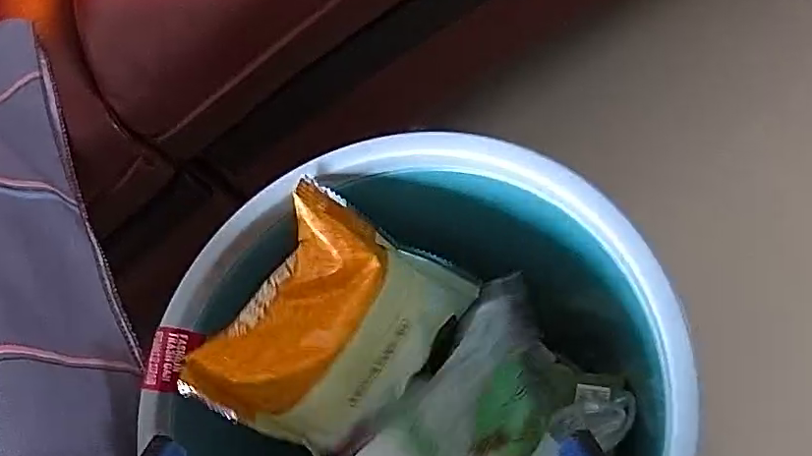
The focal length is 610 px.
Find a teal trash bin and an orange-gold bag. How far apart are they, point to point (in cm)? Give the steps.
Teal trash bin: at (493, 206), depth ≈ 25.9 cm
Orange-gold bag: at (340, 326), depth ≈ 24.2 cm
Difference in the image plane ≈ 8.3 cm
Depth difference = 25.9 - 24.2 = 1.7 cm
Straight-line distance = √(difference in the image plane² + depth difference²) = √(8.3² + 1.7²) = 8.5 cm
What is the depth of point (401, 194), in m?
0.271
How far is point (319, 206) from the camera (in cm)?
24.8
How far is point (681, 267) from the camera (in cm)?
60.0
